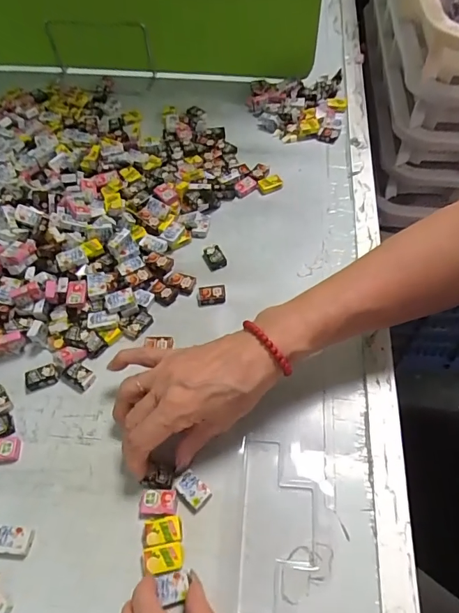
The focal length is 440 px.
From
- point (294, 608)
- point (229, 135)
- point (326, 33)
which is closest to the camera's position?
point (294, 608)

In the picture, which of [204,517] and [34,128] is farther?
[34,128]

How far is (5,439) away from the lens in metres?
0.353

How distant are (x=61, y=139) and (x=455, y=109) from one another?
1.574 feet

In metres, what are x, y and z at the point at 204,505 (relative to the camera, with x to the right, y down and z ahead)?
(-0.018, 0.146, 0.323)

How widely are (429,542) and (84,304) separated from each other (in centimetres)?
43.3

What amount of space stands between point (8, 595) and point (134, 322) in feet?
0.727

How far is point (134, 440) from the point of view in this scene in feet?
0.989

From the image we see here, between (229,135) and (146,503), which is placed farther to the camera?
(229,135)

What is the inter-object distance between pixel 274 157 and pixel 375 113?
0.993 feet

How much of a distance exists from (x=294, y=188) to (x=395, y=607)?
1.334ft

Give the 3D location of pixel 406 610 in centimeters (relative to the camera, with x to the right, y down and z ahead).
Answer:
(11.4, 19.6, 28.3)

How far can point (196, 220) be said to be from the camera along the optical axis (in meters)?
0.474

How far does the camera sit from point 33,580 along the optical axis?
302 millimetres

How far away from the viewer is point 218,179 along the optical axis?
0.511 metres

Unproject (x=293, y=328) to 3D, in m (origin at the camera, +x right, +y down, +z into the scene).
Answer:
(0.045, 0.015, 0.309)

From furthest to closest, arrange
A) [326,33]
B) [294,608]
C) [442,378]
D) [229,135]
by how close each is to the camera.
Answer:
[442,378], [326,33], [229,135], [294,608]

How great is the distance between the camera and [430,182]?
0.628 m

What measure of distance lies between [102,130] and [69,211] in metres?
0.193

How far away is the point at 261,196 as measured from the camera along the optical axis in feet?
1.671

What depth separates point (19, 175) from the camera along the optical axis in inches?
19.09

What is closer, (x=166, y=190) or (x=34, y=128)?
(x=166, y=190)

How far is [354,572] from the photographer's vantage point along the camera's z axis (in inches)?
11.70
